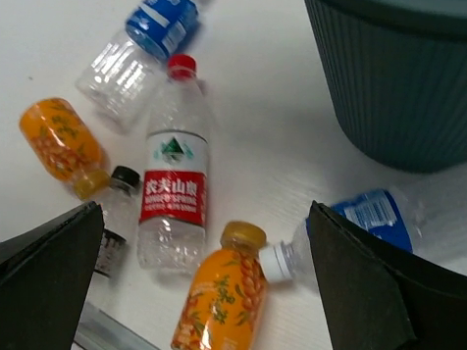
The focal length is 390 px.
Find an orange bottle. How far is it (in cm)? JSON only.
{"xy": [223, 298], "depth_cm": 29.3}
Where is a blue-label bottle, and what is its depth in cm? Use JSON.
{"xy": [417, 218], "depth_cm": 33.2}
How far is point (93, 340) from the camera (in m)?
0.383
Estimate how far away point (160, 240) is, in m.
0.341
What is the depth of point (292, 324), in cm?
33.4
